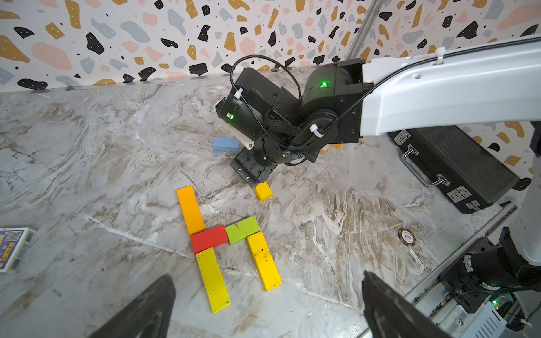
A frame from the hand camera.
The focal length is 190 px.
The 3D distance between the spot at pixel [423, 164] and the spot at pixel [367, 241] comes to 30.2 centimeters.
Between the spot at pixel [387, 198] and the spot at pixel [203, 234], the one more in the foreground is the spot at pixel [203, 234].
From the spot at pixel [336, 194] to the spot at pixel [293, 209] it is 11.9 centimeters.
The camera's distance to the spot at pixel [367, 241] comes out to 40.2 centimeters.
The spot at pixel [293, 209] sits 40.9 centimeters from the camera.
The estimated distance from the spot at pixel [387, 198] to the spot at pixel [203, 234] is 43.5 centimeters.
In camera coordinates, the spot at pixel [336, 194] has a depth of 45.0 centimeters.
